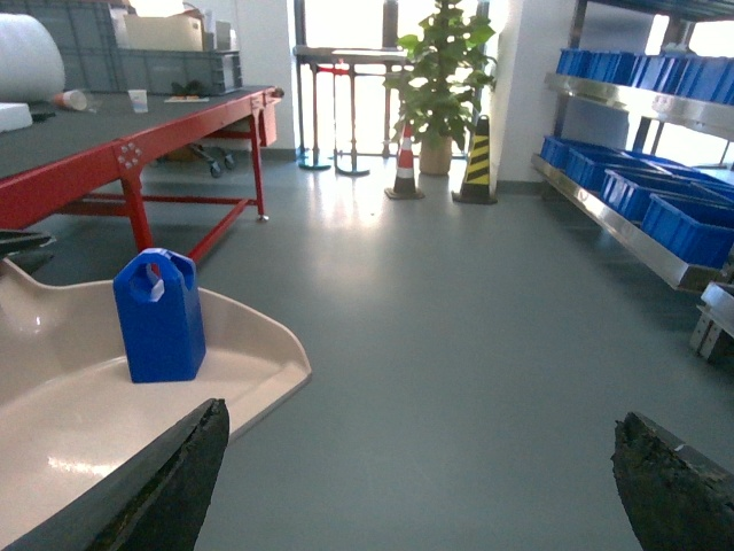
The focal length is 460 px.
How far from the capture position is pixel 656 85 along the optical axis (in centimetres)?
204.0

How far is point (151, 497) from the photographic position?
0.069 meters

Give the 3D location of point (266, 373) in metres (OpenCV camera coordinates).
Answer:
(-0.081, 0.065, 0.337)

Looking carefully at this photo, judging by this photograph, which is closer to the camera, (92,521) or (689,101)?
(92,521)

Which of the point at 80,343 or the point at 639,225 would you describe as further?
the point at 639,225

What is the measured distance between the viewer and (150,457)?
0.075m

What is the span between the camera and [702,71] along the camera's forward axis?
1770 mm

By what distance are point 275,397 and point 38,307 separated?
191mm

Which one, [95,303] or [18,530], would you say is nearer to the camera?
[18,530]

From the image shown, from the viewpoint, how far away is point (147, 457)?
75 mm

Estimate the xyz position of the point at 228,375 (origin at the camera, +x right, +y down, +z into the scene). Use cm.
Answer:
(-10.9, 6.6, 33.5)

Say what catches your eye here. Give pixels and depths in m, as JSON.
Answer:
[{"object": "red-framed desk", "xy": [127, 142], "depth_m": 1.482}]

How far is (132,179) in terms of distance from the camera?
1.505 m

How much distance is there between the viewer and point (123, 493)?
0.069 m

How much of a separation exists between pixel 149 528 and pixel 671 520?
0.088 meters

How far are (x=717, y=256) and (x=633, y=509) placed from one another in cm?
210.2

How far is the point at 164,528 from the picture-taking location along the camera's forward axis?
7.4 centimetres

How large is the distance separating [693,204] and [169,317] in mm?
2345
